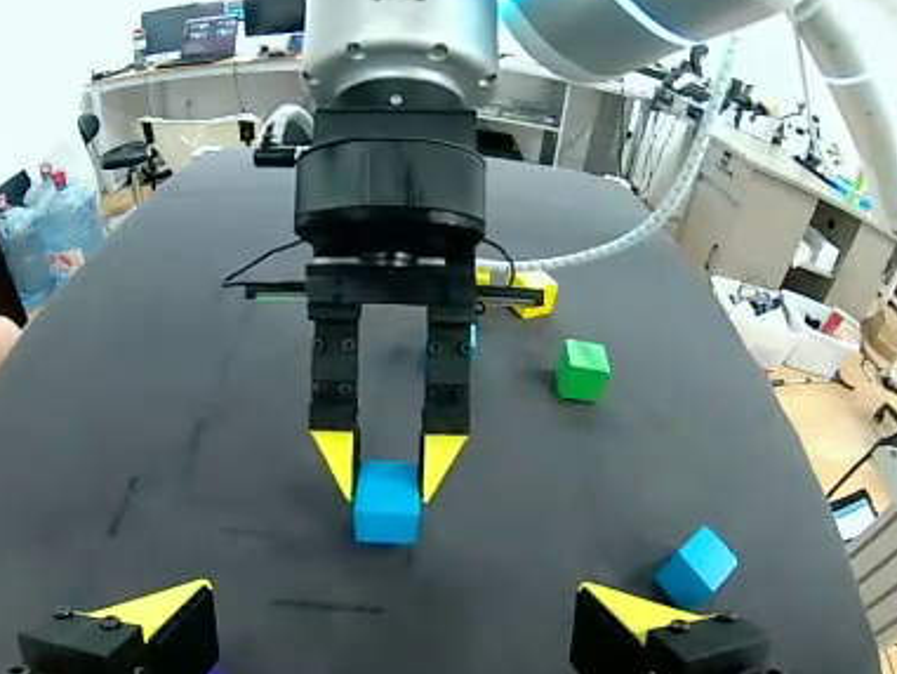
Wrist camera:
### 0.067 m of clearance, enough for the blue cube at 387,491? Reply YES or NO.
YES.

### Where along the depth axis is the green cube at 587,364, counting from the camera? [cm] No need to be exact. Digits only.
31

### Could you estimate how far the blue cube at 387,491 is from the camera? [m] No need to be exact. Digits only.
0.23

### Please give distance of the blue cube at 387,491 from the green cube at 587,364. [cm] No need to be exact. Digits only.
17

